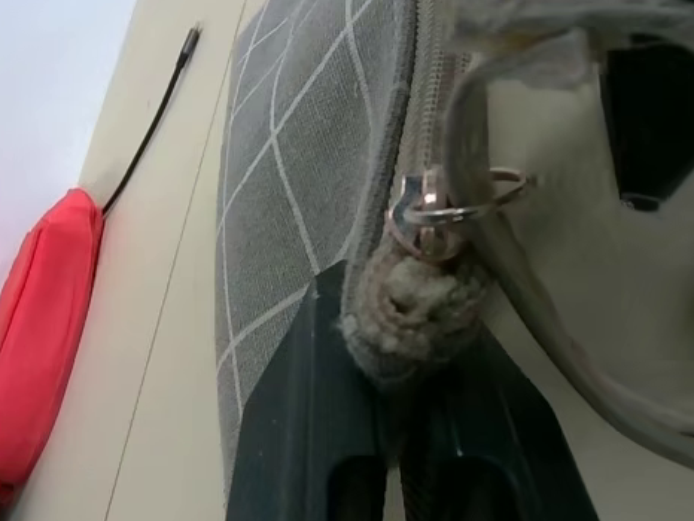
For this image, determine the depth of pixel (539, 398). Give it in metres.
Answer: Depth: 0.065m.
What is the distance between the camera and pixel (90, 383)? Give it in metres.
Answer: Depth: 0.337m.
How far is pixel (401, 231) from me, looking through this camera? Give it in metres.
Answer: 0.065m from the camera.
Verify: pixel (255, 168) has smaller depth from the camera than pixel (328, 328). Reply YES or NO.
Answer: NO.
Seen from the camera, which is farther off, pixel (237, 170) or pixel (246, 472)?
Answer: Probably pixel (237, 170).
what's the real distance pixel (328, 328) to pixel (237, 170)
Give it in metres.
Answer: Around 0.092m, point to point.
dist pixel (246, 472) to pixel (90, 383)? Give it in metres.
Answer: 0.316m
